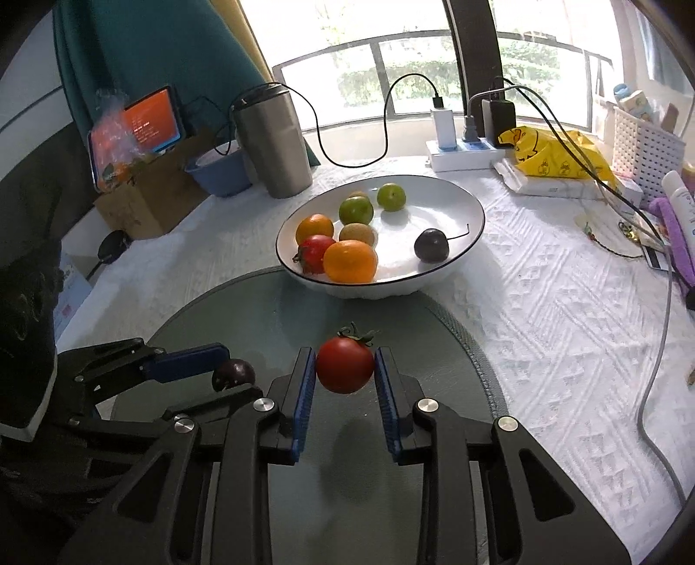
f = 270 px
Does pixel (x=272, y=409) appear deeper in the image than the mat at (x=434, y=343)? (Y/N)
N
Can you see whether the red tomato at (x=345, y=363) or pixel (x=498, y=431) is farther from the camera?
red tomato at (x=345, y=363)
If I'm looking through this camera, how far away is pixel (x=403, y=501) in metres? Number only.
0.093
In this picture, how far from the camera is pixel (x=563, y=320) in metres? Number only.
0.132
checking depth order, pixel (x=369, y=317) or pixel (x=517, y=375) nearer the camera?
pixel (x=517, y=375)
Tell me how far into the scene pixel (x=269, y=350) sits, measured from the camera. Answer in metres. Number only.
0.182
